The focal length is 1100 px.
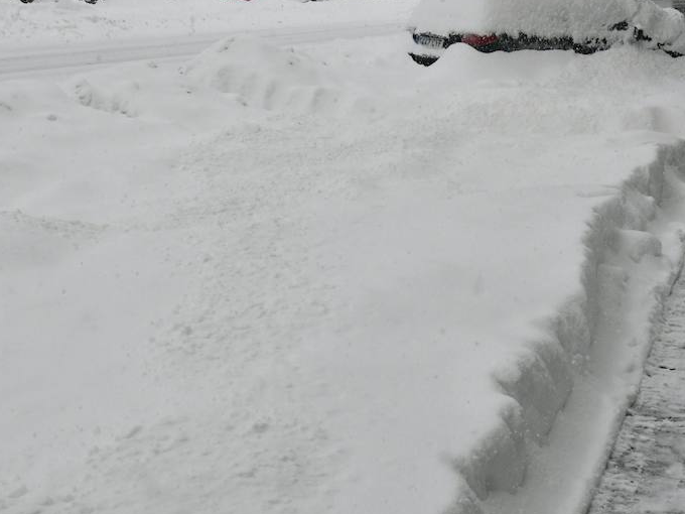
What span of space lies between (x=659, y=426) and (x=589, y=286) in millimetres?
991

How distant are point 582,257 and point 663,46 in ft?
25.8

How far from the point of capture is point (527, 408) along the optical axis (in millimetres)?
3740

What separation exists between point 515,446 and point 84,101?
624 centimetres

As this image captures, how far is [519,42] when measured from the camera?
1107 centimetres

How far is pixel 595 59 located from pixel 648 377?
7.15 metres

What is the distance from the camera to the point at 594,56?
36.5 feet

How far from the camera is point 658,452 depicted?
3.83 metres

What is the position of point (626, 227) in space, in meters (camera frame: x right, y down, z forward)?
(1.56, -0.17, 6.11)

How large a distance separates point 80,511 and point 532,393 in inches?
65.6

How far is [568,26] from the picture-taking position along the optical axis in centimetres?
1128

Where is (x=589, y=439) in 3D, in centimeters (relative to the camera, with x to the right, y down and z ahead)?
(85, 62, 384)

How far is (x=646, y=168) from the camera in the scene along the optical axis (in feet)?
23.1

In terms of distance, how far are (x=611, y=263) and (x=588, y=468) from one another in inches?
82.5

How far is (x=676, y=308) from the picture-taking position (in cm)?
528

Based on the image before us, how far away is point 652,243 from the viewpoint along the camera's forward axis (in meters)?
5.86

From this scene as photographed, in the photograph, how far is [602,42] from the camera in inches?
449

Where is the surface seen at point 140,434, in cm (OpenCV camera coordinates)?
(-59, 52, 326)
